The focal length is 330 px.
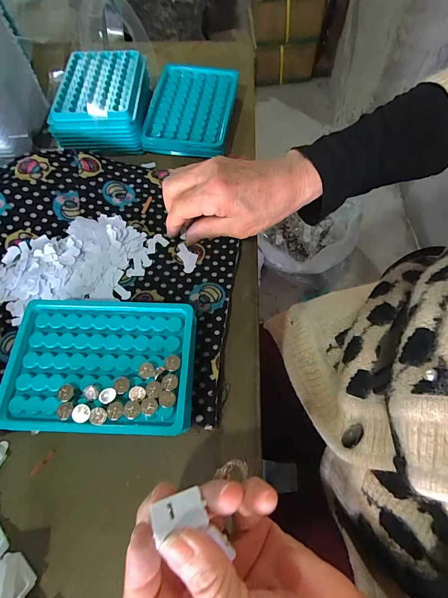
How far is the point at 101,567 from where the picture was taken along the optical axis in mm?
218

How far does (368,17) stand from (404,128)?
3.804 feet

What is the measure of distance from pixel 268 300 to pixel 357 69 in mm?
974

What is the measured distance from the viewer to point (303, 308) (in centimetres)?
41.0

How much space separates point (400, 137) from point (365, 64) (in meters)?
1.228

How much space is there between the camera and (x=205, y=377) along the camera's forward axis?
0.862 feet

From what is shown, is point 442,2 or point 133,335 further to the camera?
point 442,2

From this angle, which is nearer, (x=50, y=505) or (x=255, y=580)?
(x=255, y=580)

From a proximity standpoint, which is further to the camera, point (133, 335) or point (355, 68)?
point (355, 68)

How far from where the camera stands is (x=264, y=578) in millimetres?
173

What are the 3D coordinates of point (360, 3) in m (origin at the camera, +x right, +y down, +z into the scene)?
(0.448, -0.973, 1.076)

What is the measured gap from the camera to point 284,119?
1492 millimetres

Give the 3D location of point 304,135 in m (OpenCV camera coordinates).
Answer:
(0.353, -0.722, 1.441)

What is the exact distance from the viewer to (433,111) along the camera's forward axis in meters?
0.276

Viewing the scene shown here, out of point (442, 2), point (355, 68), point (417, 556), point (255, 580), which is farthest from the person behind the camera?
point (355, 68)

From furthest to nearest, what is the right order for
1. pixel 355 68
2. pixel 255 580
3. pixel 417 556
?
1. pixel 355 68
2. pixel 417 556
3. pixel 255 580

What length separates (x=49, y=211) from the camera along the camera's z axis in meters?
0.318

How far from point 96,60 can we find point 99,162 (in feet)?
0.514

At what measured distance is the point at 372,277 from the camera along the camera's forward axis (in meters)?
1.173

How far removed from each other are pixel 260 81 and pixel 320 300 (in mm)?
1636

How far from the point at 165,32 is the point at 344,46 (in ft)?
2.417

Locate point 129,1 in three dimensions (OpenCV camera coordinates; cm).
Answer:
(-37.1, -117.3, 128.9)

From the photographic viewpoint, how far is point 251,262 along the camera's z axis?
317 mm
